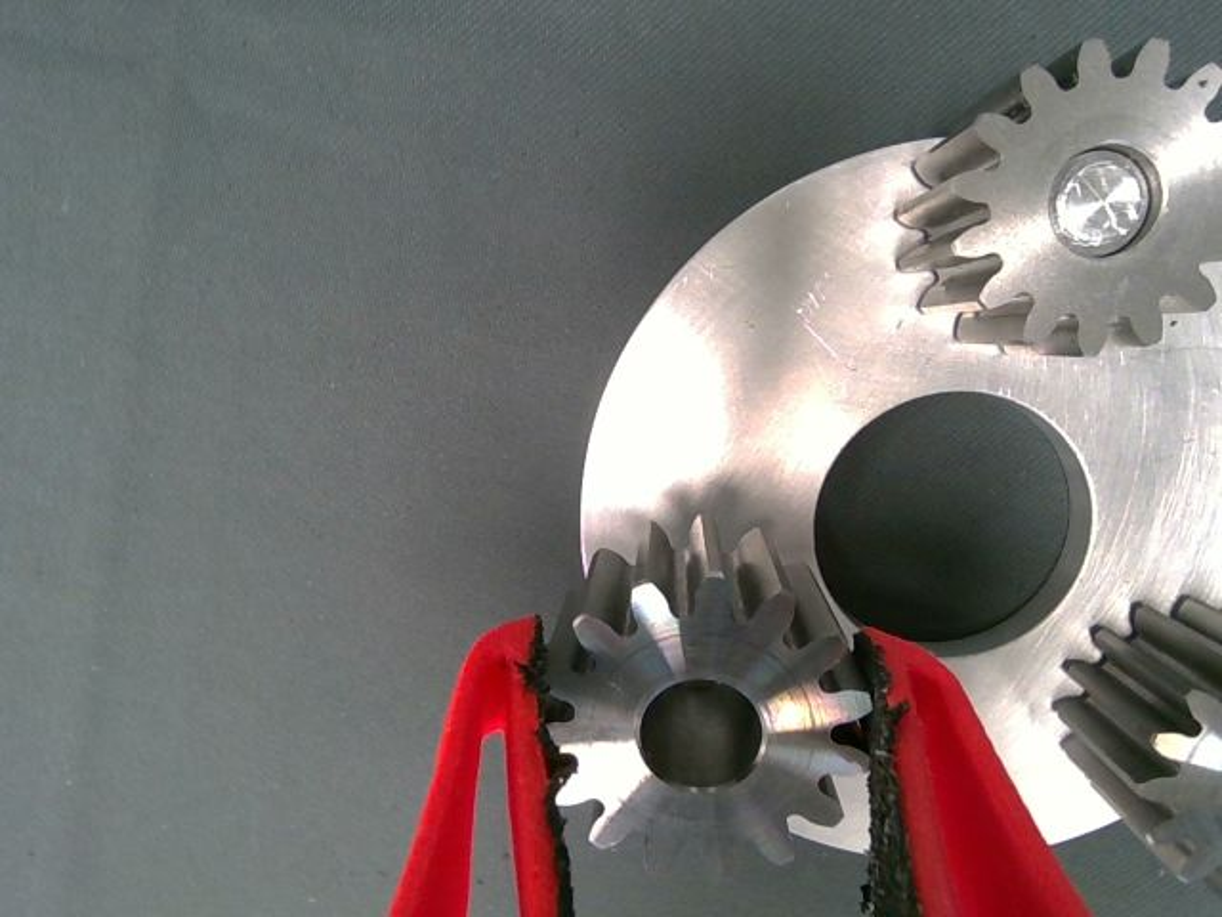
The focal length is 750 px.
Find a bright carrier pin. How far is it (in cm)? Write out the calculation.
Pixel: (1102, 201)
Endpoints: (1063, 240), (1138, 164)
Size in pixels = sqrt((1138 - 1063)**2 + (240 - 164)**2) = 107 px
Physical size ~ 1.5 cm
Distance = focal length * physical size / size in pixels = 750 * 1.5 / 107 = 10.5 cm
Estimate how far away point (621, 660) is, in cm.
8.9
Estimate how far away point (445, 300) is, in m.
0.139
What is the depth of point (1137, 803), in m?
0.119
